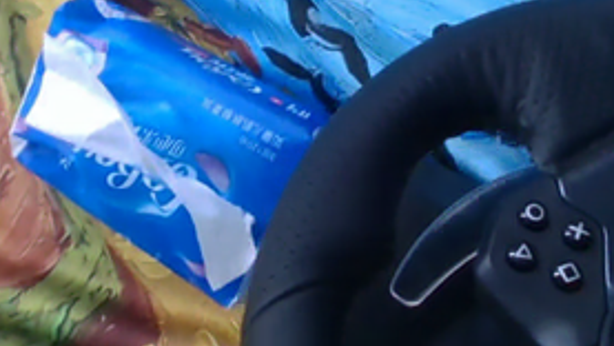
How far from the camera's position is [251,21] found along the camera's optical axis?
0.463 meters

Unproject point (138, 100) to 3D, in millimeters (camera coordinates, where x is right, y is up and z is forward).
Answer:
(-74, 32, 442)

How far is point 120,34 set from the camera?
453 mm

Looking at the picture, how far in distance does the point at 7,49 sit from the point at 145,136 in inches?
4.50

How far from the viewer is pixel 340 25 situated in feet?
1.469

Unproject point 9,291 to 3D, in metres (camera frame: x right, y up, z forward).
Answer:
(-0.156, -0.062, 0.533)

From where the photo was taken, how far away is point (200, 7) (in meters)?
0.472

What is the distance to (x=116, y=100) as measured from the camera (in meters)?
0.442

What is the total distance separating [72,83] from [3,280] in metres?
0.143

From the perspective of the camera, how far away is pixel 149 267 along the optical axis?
516 mm

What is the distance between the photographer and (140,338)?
1.718 feet

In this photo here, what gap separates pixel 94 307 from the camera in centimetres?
52.7

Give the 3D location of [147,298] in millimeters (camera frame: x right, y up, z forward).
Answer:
(-82, -64, 519)

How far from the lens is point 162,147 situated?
17.41 inches

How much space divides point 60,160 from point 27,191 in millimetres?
67
